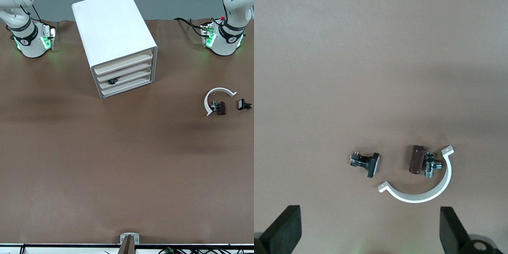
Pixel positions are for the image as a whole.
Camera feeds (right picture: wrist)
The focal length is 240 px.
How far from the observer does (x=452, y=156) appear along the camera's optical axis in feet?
1.793

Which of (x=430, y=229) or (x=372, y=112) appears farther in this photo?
(x=430, y=229)

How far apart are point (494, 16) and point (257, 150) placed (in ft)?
1.906

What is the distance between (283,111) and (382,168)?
25.9 cm

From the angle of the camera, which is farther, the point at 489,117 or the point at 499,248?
the point at 499,248

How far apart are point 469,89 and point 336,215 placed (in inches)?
17.65

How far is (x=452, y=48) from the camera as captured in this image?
46.7 centimetres

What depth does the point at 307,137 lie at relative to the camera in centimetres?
54.0

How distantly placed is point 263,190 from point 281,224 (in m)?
0.534

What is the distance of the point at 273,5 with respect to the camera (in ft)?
1.477

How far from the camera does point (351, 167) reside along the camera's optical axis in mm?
562

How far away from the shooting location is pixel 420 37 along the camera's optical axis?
462 mm

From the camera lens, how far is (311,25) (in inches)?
18.12

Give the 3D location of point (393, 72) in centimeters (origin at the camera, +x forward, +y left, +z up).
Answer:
(48.6, -2.6, 11.1)

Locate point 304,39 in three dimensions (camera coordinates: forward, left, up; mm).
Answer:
(470, 152, 172)

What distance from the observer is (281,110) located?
0.519m

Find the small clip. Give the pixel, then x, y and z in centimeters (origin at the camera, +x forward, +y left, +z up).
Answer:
(367,161), at (53.6, 3.2, -7.9)
